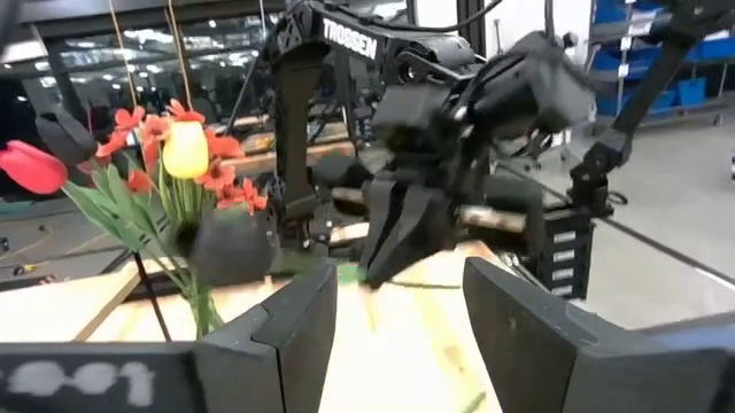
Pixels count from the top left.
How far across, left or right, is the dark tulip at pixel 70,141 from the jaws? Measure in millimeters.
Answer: left by 268
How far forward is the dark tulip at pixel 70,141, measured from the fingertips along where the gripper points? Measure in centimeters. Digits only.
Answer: 22.0
